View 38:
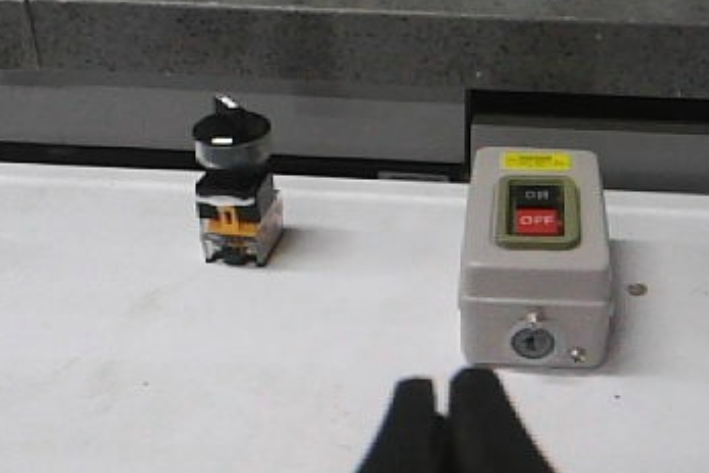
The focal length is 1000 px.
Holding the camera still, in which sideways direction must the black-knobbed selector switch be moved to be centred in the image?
right
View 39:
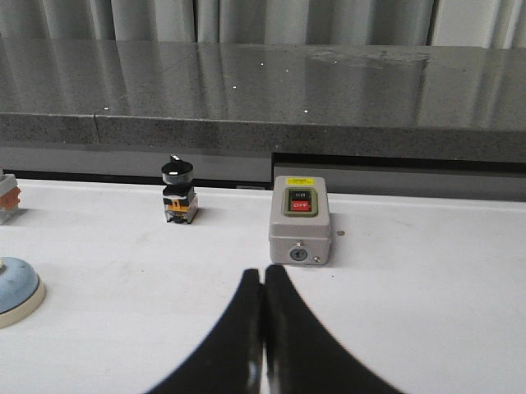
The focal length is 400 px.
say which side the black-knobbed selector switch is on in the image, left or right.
left
